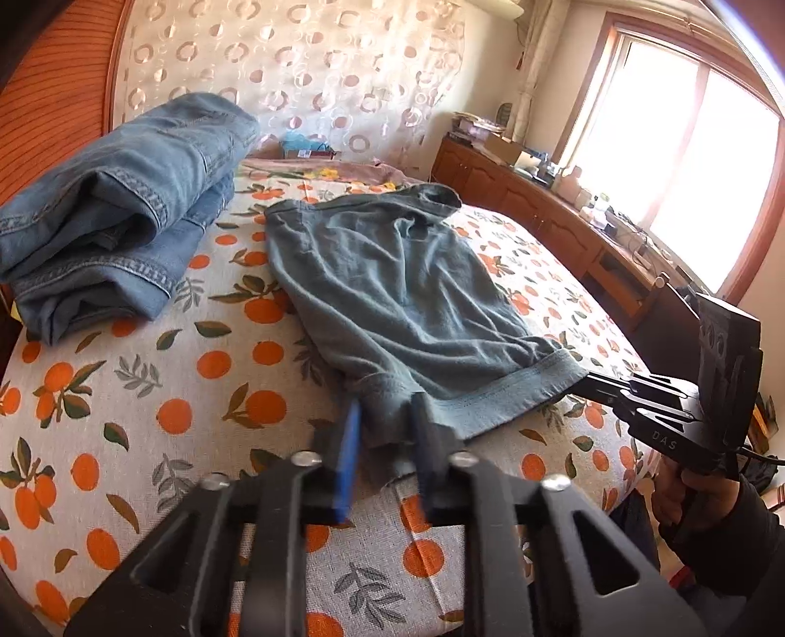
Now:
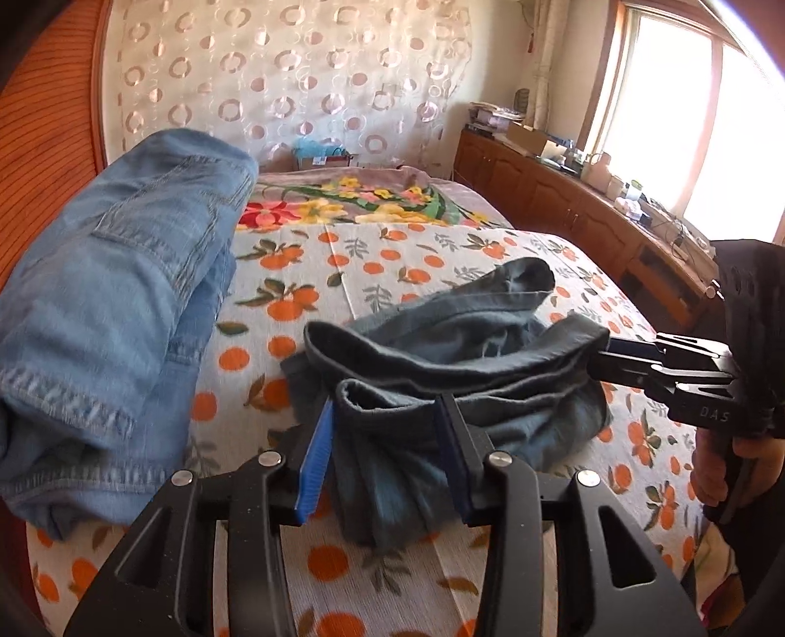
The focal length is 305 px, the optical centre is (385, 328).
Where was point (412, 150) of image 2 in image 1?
[393, 152]
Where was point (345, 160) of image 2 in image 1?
[328, 155]
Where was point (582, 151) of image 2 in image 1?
[555, 164]
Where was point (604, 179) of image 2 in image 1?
[573, 191]
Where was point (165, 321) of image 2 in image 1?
[197, 184]
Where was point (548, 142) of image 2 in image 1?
[523, 153]
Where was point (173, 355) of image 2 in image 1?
[189, 218]
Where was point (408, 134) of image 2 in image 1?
[391, 136]
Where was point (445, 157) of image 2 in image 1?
[424, 161]
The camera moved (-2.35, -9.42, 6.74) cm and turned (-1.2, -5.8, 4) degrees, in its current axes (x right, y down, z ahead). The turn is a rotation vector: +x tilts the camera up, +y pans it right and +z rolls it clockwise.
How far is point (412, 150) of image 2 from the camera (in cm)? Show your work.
Match in image 1: (393, 152)
Lens distortion: too large to triangulate
Depth by eye ≈ 178.9 cm
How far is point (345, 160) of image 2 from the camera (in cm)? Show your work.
Match in image 1: (328, 155)
Lens distortion: too large to triangulate
Depth by eye ≈ 157.9 cm
